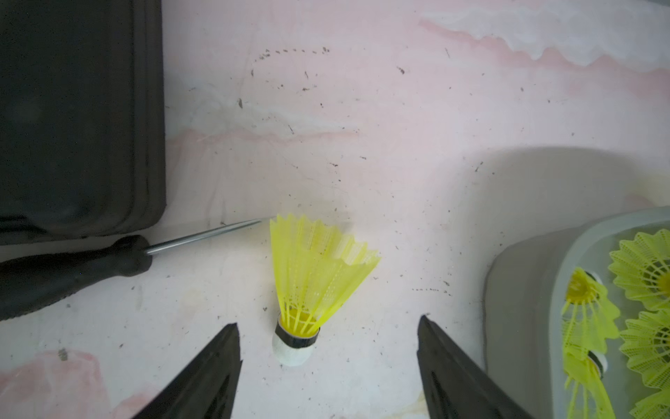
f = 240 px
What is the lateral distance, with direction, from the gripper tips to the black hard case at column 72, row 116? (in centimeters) Left: 9.3 cm
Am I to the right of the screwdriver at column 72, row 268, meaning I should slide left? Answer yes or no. Yes
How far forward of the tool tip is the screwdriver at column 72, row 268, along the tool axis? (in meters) Around 0.028 m
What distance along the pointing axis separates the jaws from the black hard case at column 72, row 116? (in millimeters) Around 27 mm
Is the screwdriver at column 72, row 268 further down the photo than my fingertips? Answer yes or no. No
